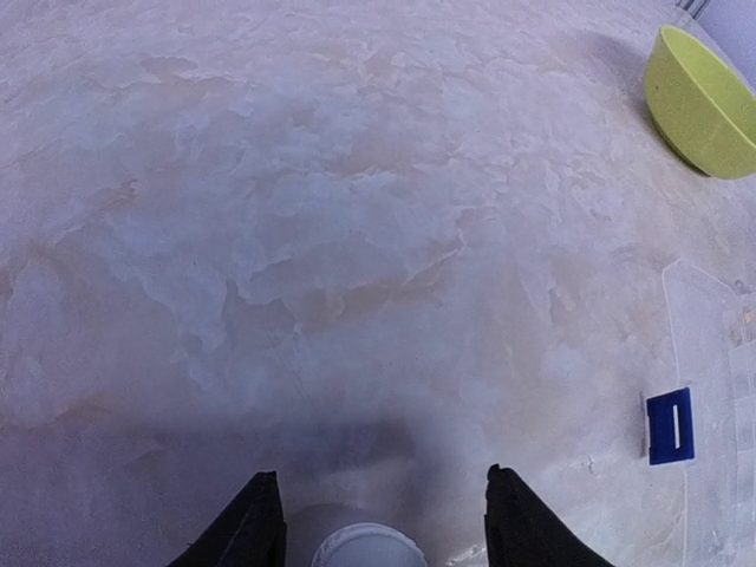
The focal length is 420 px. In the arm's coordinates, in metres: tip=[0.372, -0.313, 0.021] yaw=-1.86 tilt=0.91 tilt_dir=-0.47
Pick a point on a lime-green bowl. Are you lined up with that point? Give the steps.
Lime-green bowl: at (702, 106)
Spot straight below the gripper: (373, 488)
Gap right in the image ≈ 0.168 m
Gap up in the image ≈ 0.154 m
Image right, in the arm's axes = (cos(yaw), sin(yaw)) = (cos(-1.86), sin(-1.86)) = (-0.285, -0.958)
Image up, in the arm's axes = (-sin(yaw), cos(yaw)) = (0.958, -0.285)
Move = gap right × image right + gap up × image up = 0.168 × (-0.285, -0.958) + 0.154 × (0.958, -0.285) = (0.100, -0.205) m
Goal = tip + move = (0.372, -0.313) + (0.100, -0.205) = (0.472, -0.518) m
Length of the move = √(0.100² + (-0.205)²) = 0.228 m
Lined up (within 0.02 m)? 0.228 ≥ 0.02, so no
